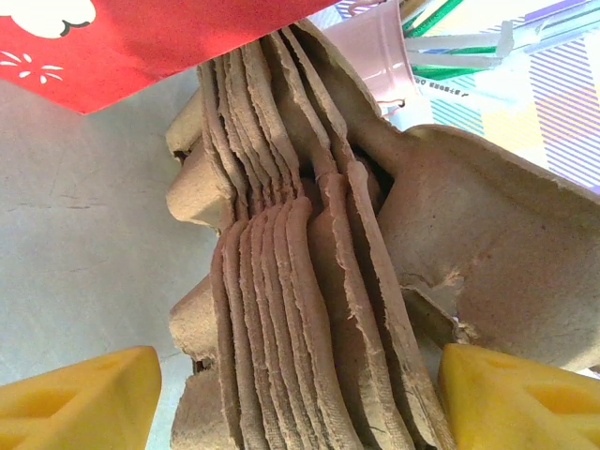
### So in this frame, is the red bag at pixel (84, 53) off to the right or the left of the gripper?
left

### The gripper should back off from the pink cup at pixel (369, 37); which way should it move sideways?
left

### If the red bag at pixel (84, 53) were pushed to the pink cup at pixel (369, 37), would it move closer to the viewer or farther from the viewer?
farther

